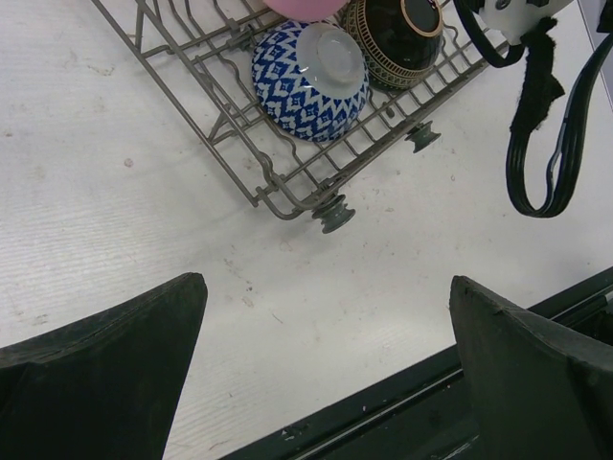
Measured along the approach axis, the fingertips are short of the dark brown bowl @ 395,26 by 32.6 cm.
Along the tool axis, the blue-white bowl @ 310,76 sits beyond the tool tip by 24.1 cm.
